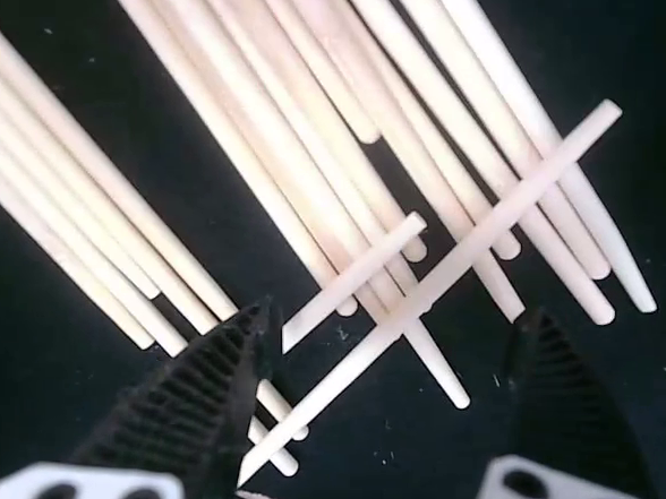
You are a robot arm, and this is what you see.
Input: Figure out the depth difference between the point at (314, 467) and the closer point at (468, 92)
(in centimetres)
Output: 5.7 cm
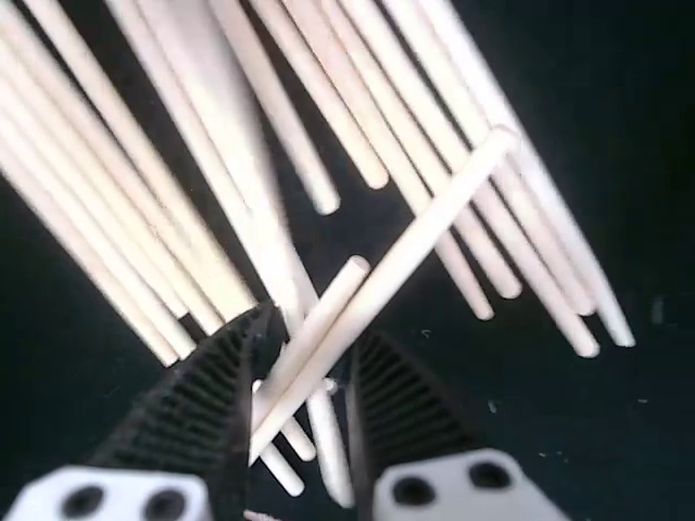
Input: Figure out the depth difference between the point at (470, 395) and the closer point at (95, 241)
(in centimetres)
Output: 2.1 cm
